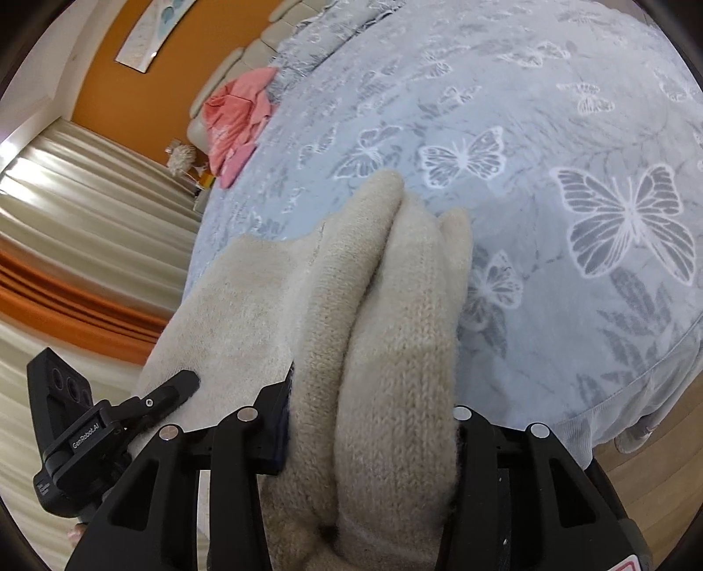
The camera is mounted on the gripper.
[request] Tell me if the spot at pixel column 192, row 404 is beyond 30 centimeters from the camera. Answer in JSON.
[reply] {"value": false}
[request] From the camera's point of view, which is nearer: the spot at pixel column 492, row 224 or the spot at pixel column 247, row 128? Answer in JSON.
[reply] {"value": "spot at pixel column 492, row 224"}
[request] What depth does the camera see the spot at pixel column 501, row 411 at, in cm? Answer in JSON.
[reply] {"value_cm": 16.4}
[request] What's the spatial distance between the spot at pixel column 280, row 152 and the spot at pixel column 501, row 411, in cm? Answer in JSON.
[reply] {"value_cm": 81.2}
